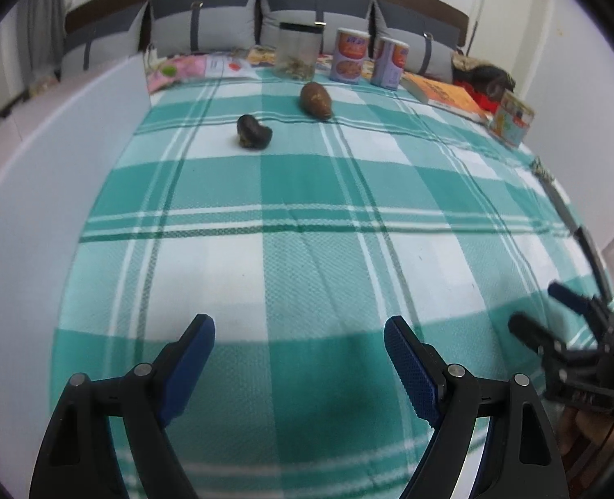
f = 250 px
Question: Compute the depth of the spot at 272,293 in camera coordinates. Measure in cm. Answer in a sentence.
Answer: The spot at 272,293 sits about 15.2 cm away.

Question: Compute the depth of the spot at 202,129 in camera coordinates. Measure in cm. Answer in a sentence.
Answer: The spot at 202,129 sits about 26.0 cm away.

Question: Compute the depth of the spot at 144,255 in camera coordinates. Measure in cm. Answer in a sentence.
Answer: The spot at 144,255 sits about 15.5 cm away.

